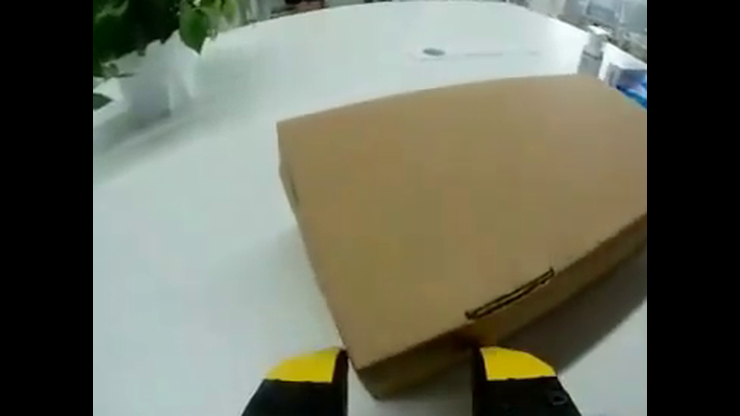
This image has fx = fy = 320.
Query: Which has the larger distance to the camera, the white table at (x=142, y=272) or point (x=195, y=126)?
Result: point (x=195, y=126)
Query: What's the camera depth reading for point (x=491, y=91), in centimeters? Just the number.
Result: 19.6
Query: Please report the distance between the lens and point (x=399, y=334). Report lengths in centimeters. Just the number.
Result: 9.4
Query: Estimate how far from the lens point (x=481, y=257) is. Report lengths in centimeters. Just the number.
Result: 11.1
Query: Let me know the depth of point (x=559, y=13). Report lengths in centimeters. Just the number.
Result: 356.1
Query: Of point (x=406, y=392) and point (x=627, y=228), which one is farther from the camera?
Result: point (x=406, y=392)
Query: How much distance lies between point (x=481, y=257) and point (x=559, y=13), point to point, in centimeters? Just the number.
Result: 533.2
